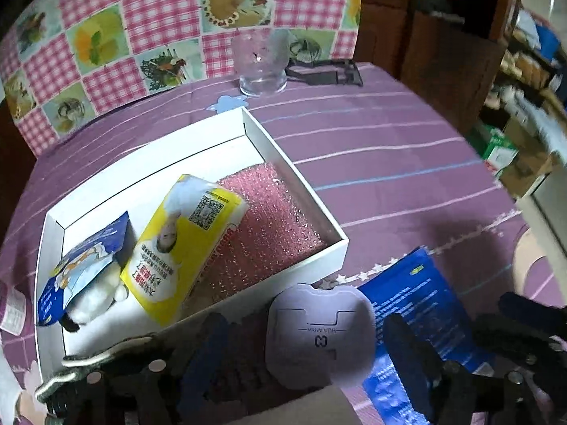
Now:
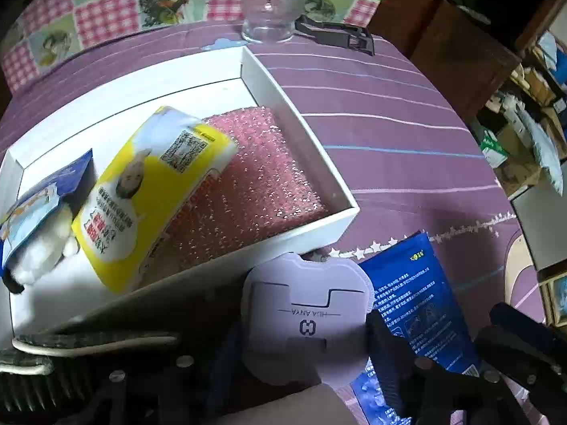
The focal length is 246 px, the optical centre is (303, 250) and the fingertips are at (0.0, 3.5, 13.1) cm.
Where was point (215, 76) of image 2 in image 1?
[224, 137]
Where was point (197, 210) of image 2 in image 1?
[222, 257]
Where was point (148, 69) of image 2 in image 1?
[165, 138]
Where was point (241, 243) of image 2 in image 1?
[260, 279]
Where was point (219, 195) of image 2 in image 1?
[238, 243]
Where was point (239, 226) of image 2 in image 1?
[257, 266]
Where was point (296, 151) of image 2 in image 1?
[298, 197]
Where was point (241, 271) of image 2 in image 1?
[265, 301]
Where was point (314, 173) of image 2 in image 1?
[313, 214]
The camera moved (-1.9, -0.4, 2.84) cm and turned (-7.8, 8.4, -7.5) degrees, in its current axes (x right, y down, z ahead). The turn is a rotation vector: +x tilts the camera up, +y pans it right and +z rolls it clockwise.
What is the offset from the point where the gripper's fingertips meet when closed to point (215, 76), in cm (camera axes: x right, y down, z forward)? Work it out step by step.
Same point in image 1: (224, 137)
Lens distortion: too large to triangulate
Estimated depth: about 17.9 cm
Right of the camera: about -8.3 cm
Down from the camera: about -16.5 cm
Offset = (right, down, depth) - fingertips = (-8.3, -16.5, 17.9) - (0.0, 3.5, 13.1) = (-8.3, -20.0, 4.8) cm
If I closed now, would that point be between the fingertips? no
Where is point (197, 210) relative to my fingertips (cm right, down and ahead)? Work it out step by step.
Same point in image 1: (222, 257)
Lens distortion: too large to triangulate
Estimated depth: about 11.8 cm
Right of the camera: about -5.5 cm
Down from the camera: about -2.1 cm
Offset = (right, down, depth) - fingertips = (-5.5, -2.1, 11.8) - (0.0, 3.5, 13.1) = (-5.5, -5.6, -1.3) cm
If I closed now, would that point be between the fingertips? no
